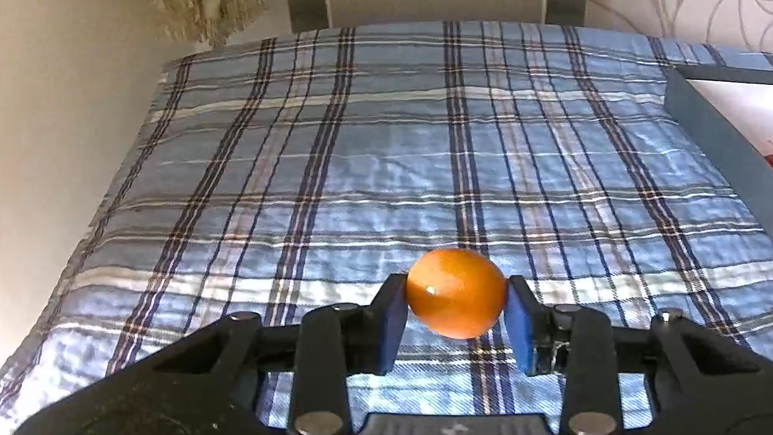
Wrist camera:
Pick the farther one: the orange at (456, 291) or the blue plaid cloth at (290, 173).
the blue plaid cloth
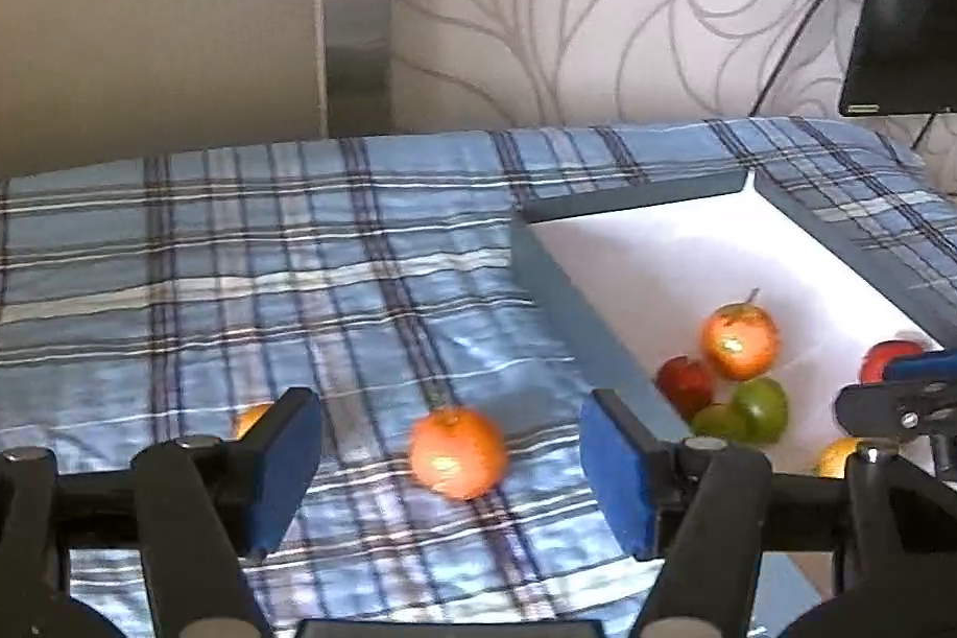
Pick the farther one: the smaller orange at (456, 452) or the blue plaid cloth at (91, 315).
the blue plaid cloth
